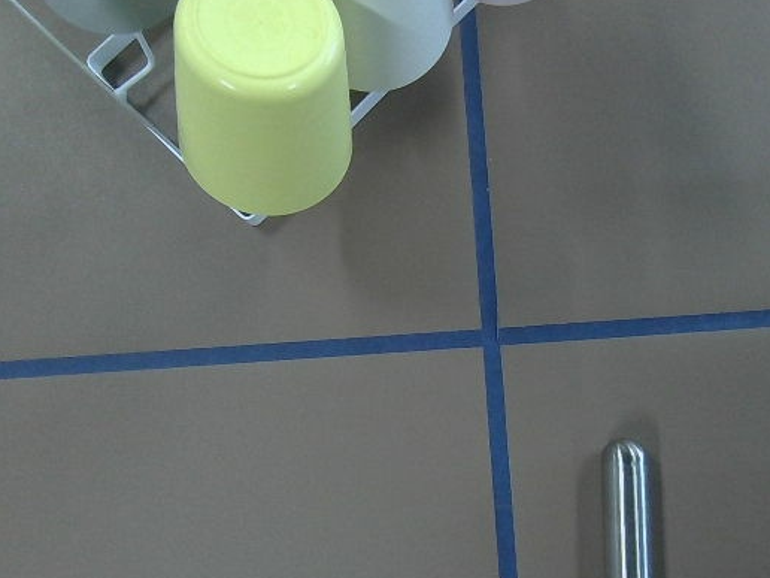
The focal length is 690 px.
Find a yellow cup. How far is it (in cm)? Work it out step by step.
Location: (263, 106)
Endpoints: (176, 97), (348, 97)
Span in pixels = 348 - 176 = 172 px
Actual span ≈ 6.3 cm
Distance = focal length · actual span / span in pixels = 690 · 6.3 / 172 = 25.3 cm
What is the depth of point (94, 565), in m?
0.377
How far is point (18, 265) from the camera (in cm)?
38.9
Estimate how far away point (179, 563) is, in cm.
37.7
